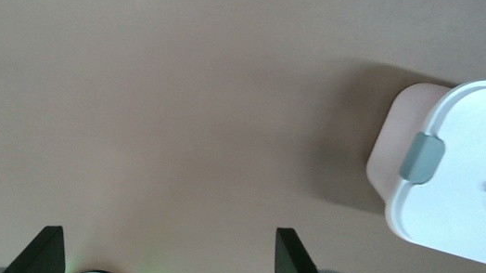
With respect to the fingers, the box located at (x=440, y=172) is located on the right.
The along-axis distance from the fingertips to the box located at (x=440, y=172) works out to 29.7 cm.
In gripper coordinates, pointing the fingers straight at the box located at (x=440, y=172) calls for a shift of 33.2 cm to the right and 4.4 cm down.
